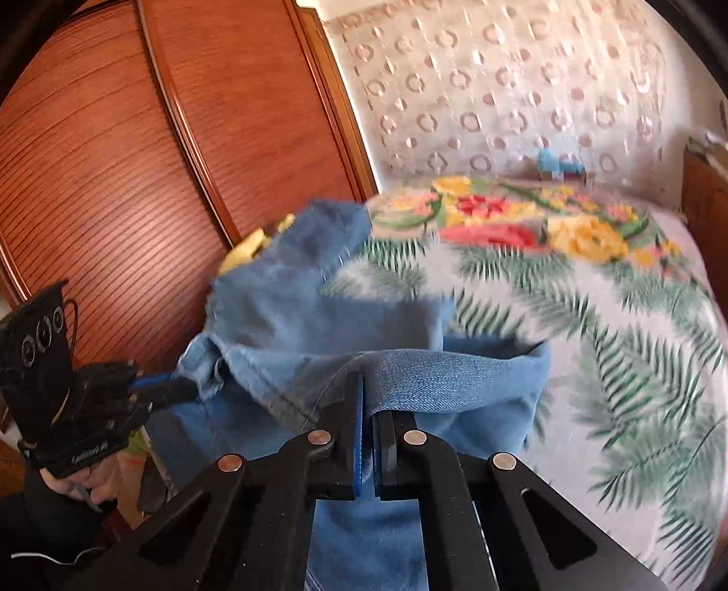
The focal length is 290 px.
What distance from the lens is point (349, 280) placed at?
384 millimetres

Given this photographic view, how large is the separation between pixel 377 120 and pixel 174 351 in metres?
1.992

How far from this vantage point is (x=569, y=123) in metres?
1.201

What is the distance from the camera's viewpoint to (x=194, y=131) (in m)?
0.642

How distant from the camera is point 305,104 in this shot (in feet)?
3.151

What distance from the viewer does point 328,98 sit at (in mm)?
1044

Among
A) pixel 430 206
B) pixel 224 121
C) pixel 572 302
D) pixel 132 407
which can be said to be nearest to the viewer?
pixel 132 407

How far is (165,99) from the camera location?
53.8 centimetres

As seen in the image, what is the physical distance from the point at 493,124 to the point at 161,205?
184.9 centimetres

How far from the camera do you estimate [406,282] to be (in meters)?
0.364

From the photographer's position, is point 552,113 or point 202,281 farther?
point 552,113

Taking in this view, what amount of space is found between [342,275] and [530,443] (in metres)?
0.308

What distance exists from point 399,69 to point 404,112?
1.101 feet

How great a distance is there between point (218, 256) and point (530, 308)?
840mm

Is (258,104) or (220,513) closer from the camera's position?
(220,513)

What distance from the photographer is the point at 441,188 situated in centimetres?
121.5

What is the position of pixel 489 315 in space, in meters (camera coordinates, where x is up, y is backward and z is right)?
(-0.021, -0.291, 0.135)

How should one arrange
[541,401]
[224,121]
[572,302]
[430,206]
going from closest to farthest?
[541,401] < [572,302] < [224,121] < [430,206]

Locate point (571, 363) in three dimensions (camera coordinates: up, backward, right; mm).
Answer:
(-61, -214, 195)

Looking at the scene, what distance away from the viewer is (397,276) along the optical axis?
37.6 cm

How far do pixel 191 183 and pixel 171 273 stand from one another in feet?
0.891

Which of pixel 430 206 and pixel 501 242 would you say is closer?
pixel 501 242

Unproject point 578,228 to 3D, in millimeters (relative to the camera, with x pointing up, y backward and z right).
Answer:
(237, -764, 726)
